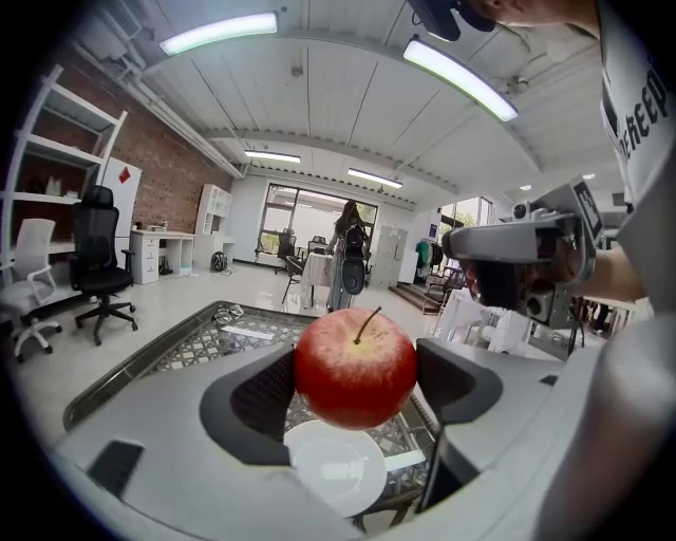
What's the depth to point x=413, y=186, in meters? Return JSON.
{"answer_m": 3.24}
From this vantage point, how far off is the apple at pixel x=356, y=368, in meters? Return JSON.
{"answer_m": 0.08}
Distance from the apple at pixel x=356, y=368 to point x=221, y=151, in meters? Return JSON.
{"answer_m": 4.30}
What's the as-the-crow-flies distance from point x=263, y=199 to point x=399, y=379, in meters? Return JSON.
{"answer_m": 4.40}
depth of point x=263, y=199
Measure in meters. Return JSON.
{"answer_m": 3.52}
